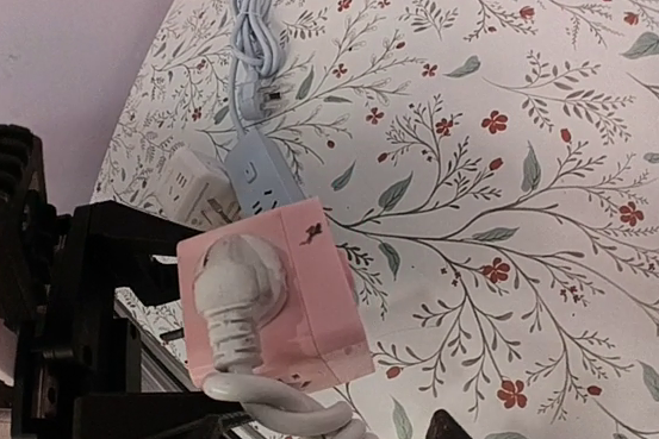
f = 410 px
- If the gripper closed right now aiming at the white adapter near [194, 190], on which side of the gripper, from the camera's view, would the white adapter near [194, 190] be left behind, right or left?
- left
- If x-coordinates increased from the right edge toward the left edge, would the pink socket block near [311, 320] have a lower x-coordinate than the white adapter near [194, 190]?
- yes
